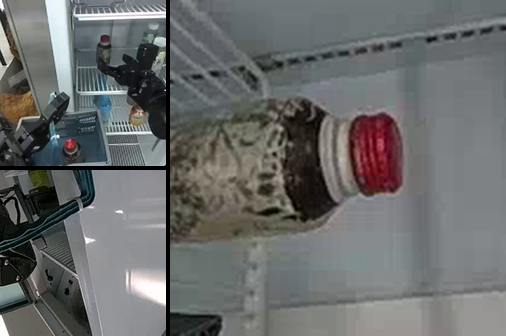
### Need depth of the dark red-capped bottle near x=220, y=170 from the camera. Round it. Don't use digits.
twenty-three centimetres

### From where this photo was taken, how far away is the spot at pixel x=201, y=182? Round it. Don't use digits.
twenty-three centimetres

### Guess how far the spot at pixel x=312, y=161 is from the lens. Round it. Don't use digits.
twenty-three centimetres

### Is it the case that the spot at pixel x=255, y=8 lies farther from the camera than the spot at pixel x=260, y=182?
yep

### Compute the depth of the spot at pixel x=232, y=64 in camera coordinates. Round it. Don't use digits.
thirty-nine centimetres

### The spot at pixel x=502, y=212 is how far from the camera? Round it. Don't use digits.
thirty-six centimetres

